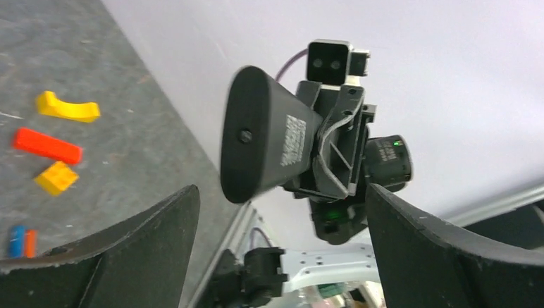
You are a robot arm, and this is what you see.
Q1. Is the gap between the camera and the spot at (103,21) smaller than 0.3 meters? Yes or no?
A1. no

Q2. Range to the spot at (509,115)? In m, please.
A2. about 0.658 meters

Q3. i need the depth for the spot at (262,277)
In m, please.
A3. about 0.506 meters

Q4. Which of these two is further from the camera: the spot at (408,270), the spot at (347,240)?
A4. the spot at (347,240)

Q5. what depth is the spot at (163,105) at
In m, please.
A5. about 0.714 meters

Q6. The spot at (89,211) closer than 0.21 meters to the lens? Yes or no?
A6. no

